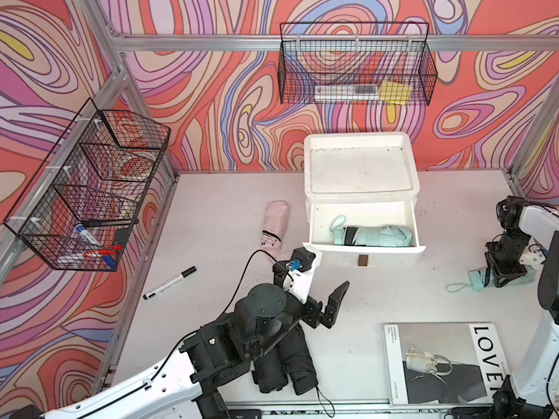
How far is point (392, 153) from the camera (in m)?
0.938
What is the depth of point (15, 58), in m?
0.647
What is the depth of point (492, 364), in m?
0.790
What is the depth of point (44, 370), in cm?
71.8
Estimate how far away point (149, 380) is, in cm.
47.6
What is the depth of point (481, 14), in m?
0.886
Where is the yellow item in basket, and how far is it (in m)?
(392, 91), 0.924 m
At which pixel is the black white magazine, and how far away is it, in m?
(427, 364), 0.797 m
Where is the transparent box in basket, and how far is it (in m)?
(326, 93), 0.834 m
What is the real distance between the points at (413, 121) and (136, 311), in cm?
95.4
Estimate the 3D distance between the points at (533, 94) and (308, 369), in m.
0.974
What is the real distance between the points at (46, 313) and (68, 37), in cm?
58.5
